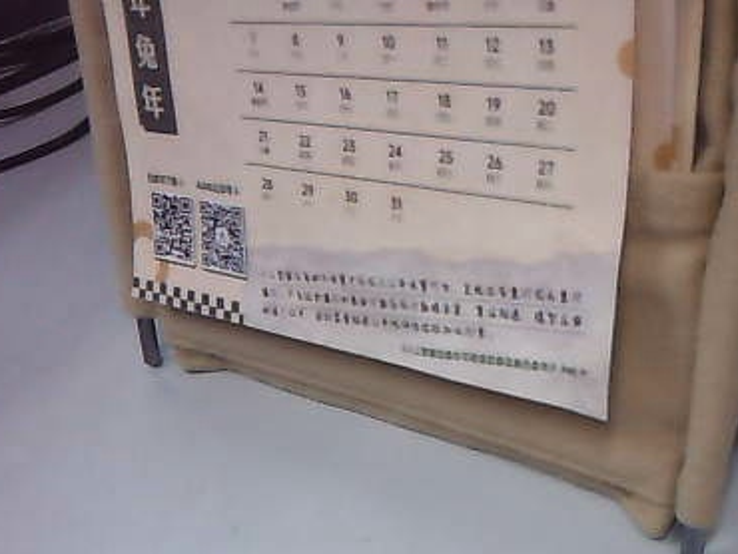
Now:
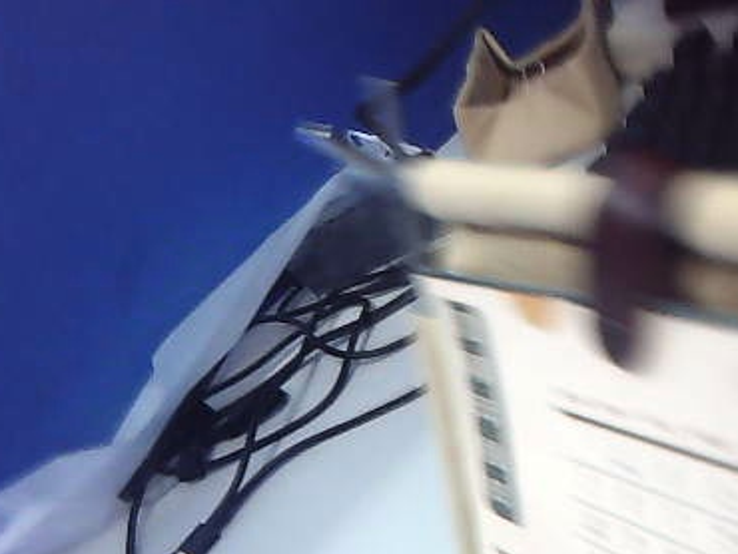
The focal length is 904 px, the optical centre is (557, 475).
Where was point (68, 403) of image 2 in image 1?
out of view
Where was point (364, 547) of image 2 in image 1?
out of view
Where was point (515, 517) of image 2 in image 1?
[169, 124]
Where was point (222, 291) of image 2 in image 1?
out of view
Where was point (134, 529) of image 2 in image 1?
out of view
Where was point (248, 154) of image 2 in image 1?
out of view
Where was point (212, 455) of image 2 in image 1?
out of view
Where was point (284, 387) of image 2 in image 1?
out of view
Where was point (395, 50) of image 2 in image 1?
out of view
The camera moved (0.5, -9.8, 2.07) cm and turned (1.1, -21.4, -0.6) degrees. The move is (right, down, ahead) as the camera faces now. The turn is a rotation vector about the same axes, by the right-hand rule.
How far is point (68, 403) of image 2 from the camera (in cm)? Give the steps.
In image 1: out of view, so can't triangulate
Depth by eye ~ 55.0 cm
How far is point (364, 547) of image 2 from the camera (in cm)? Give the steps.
In image 1: out of view, so can't triangulate
Depth by eye ~ 38.2 cm
